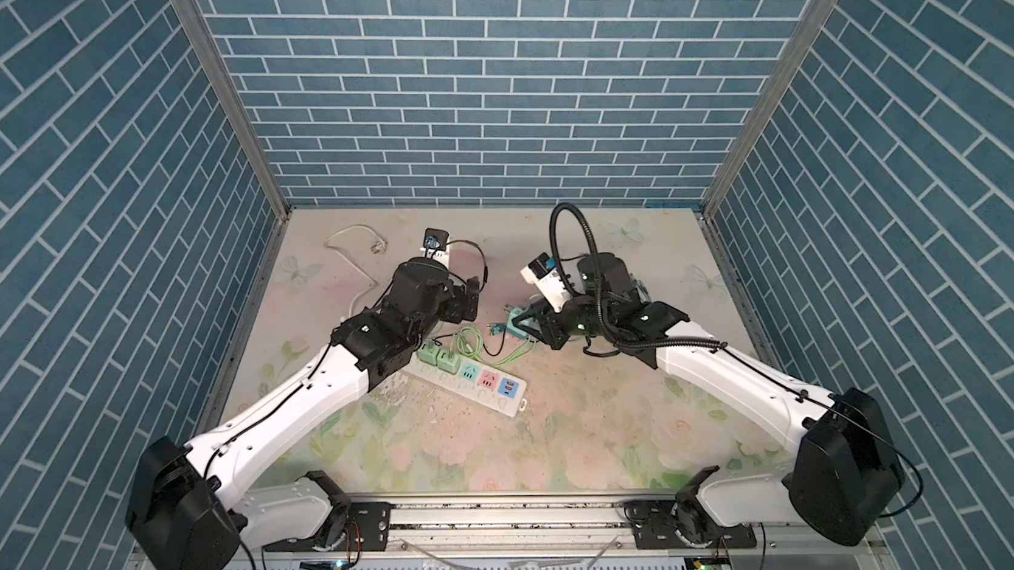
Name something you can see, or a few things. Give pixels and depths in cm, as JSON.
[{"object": "white power strip cord", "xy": [381, 243], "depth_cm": 113.7}]
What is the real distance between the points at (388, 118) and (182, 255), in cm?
52.0
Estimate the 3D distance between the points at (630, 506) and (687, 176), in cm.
82.8
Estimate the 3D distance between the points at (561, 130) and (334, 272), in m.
0.654
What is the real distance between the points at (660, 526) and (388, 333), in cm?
57.8
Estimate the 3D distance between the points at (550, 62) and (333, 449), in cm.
88.7
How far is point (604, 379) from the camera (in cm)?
92.9
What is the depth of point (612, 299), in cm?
63.5
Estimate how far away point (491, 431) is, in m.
0.859
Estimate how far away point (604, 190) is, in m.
1.236
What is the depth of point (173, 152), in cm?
82.7
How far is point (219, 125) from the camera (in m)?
1.004
